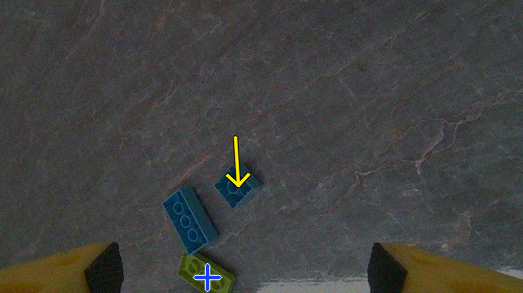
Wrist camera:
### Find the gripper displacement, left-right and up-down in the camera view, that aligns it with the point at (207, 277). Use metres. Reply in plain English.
The planar move that aligns the end effector with the point at (207, 277) is 0.039 metres left and 0.229 metres down.

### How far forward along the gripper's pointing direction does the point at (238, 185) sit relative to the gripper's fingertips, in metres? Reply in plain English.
Projected onto the approach axis, the distance from the fingertips to the point at (238, 185) comes to 0.203 metres.

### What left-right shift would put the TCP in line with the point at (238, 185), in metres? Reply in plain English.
Laterally, the point at (238, 185) lies away from the gripper tips by 0.004 metres left.

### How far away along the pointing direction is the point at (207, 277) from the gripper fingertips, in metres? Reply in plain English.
The approach depth from the fingertips to the point at (207, 277) is about 0.190 metres.

